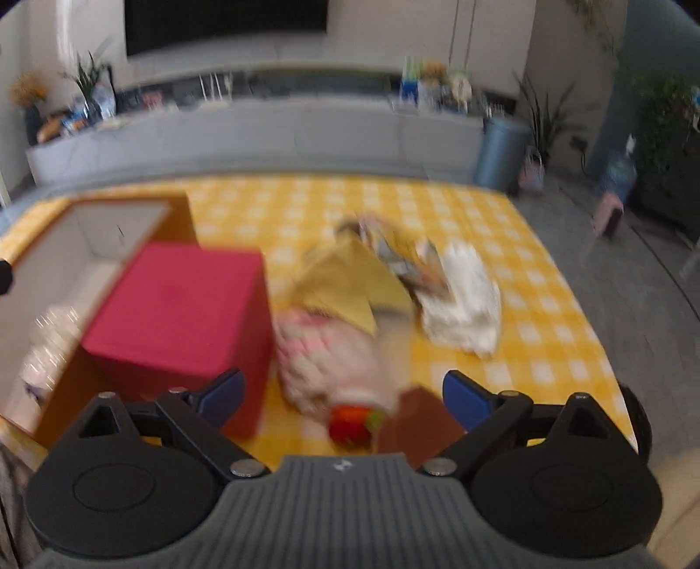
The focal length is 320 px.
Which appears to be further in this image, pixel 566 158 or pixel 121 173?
pixel 566 158

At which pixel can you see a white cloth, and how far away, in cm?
[467,302], 33.4 cm

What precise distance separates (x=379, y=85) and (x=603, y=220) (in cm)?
142.0

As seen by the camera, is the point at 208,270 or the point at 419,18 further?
the point at 419,18

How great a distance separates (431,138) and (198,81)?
1.35m

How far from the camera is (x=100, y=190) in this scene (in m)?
1.37

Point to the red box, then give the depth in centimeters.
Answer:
(183, 306), 20.1 centimeters

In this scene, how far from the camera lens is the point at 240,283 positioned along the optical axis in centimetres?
22.0

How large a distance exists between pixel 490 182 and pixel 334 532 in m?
1.75

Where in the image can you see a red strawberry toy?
(350,427)

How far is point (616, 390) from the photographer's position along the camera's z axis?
0.946 feet

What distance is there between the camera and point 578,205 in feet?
5.17

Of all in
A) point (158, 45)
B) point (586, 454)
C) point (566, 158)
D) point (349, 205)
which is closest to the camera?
point (586, 454)

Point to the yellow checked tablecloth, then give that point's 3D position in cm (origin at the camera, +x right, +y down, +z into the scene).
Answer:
[525, 270], at (26.7, -3.5, 43.2)

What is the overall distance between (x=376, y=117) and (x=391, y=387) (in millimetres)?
1528

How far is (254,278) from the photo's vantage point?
0.737ft

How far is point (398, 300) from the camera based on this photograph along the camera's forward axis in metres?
0.33

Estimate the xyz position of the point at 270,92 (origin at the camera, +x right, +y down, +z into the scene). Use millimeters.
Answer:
(-415, -1125, 1550)

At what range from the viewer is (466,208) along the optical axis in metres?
0.54

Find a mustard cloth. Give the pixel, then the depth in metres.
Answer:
[346,283], 0.306 metres

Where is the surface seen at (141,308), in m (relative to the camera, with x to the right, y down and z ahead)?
(-0.140, 0.010, 0.197)

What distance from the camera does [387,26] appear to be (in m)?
1.28
